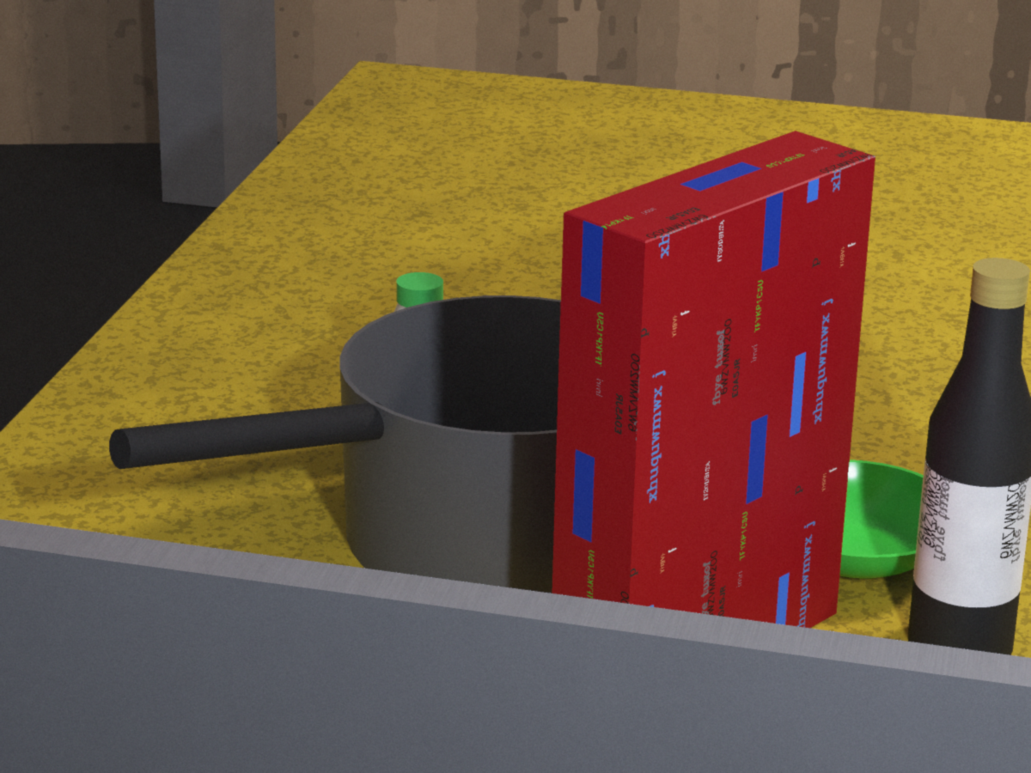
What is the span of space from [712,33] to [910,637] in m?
3.17

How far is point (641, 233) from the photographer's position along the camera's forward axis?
1231mm

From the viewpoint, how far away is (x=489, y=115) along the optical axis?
2255 millimetres

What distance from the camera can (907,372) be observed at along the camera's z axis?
1.77 meters

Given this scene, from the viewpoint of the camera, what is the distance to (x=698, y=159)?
2161mm

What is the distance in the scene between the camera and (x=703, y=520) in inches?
52.43

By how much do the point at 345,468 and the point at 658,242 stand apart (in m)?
0.34

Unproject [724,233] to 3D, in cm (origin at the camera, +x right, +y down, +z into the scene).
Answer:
(10.6, -7.7, 126.5)

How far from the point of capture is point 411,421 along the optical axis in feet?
4.66

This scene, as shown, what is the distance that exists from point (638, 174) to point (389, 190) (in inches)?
8.44

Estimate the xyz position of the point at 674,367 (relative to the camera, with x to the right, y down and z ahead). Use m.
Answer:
(0.080, -0.010, 1.270)

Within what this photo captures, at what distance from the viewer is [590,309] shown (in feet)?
4.14

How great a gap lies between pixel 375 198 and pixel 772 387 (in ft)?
2.55

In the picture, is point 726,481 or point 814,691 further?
point 726,481

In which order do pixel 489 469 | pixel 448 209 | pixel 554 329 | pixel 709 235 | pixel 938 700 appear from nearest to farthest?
pixel 938 700 → pixel 709 235 → pixel 489 469 → pixel 554 329 → pixel 448 209

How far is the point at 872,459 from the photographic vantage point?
1.64m

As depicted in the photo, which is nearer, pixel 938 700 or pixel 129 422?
pixel 938 700
